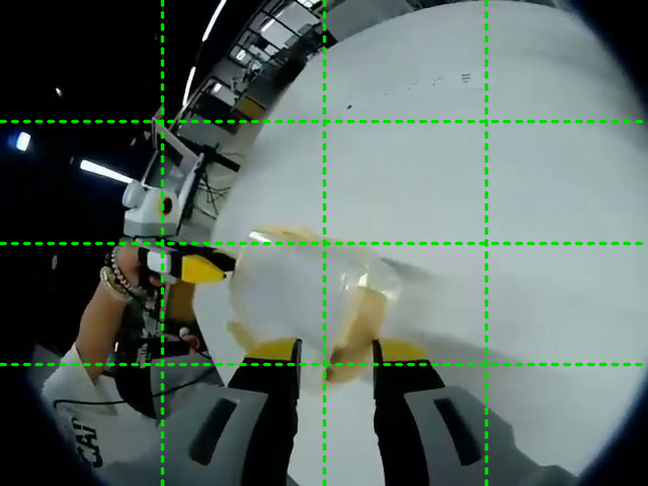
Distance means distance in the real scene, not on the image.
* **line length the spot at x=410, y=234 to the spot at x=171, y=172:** 260.2 inches
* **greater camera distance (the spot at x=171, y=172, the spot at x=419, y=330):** The spot at x=171, y=172
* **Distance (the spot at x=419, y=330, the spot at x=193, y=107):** 260.6 inches
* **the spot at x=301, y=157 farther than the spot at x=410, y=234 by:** 7.3 inches
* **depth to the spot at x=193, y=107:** 156.7 inches
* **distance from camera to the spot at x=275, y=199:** 15.0 inches
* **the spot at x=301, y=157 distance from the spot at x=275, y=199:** 3.6 inches
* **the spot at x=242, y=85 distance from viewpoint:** 153.2 inches
